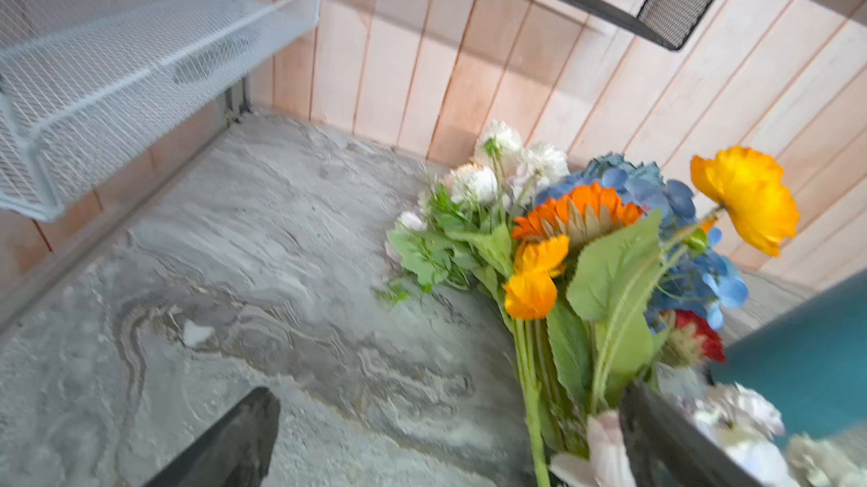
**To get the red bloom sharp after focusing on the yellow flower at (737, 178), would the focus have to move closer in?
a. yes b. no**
b

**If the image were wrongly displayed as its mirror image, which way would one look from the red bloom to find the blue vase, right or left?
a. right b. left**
b

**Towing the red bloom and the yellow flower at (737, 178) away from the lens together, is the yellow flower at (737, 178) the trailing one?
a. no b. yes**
b

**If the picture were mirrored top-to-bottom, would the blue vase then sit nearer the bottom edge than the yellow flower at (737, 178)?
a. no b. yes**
a

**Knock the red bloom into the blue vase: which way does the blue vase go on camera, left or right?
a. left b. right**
b

